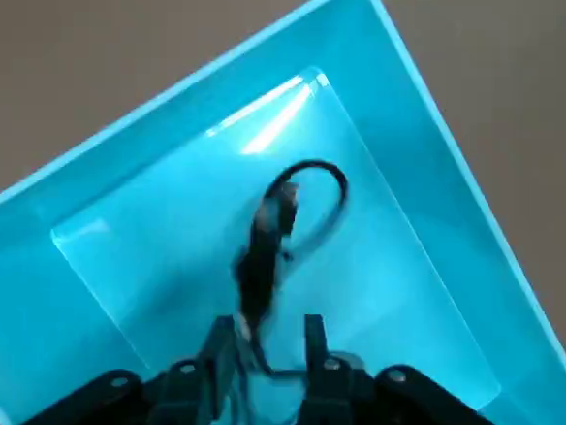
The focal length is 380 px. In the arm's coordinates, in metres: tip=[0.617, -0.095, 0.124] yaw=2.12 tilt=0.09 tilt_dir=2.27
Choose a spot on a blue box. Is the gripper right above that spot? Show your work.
Blue box: at (446, 237)
Where the gripper would land: (267, 261)
Error right in the picture ≈ 0.111 m
Error up in the picture ≈ 0.022 m
Picture right, in the arm's axes = (cos(yaw), sin(yaw)) = (cos(2.12), sin(2.12)) = (-0.522, 0.853)
Picture up, in the arm's axes = (-sin(yaw), cos(yaw)) = (-0.853, -0.522)
Move = error right × picture right + error up × picture up = 0.111 × (-0.522, 0.853) + 0.022 × (-0.853, -0.522) = (-0.077, 0.083) m
New position = tip + move = (0.617, -0.095) + (-0.077, 0.083) = (0.540, -0.012) m
Distance to move = √((-0.077)² + 0.083²) = 0.113 m
Lined up (within 0.02 m)? 0.113 ≥ 0.02, so no
